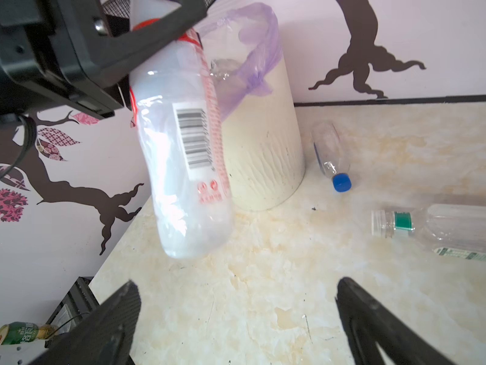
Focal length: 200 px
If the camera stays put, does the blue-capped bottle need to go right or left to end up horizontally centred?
left
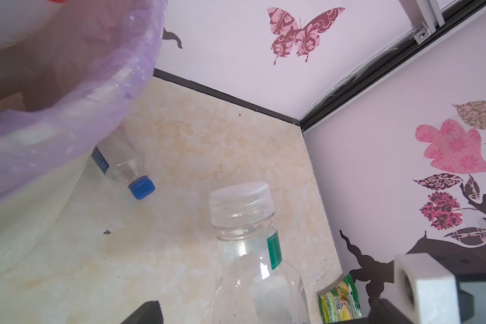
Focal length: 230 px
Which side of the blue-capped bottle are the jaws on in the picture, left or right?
right
